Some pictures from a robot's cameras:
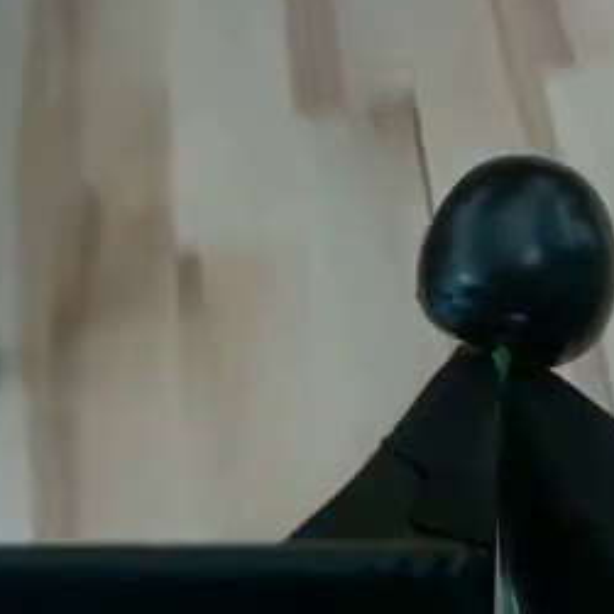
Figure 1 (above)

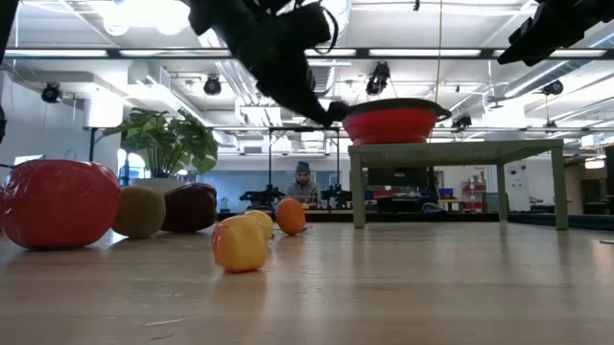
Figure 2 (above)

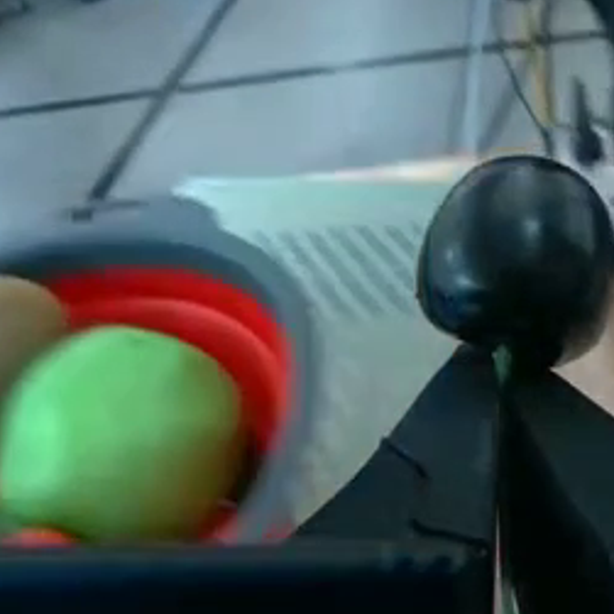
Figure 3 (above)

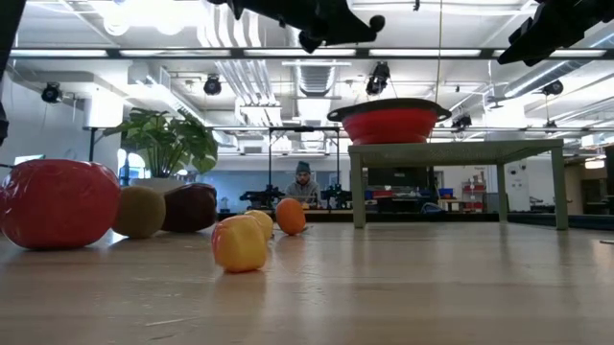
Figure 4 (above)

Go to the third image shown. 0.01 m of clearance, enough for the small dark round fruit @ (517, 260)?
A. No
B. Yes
A.
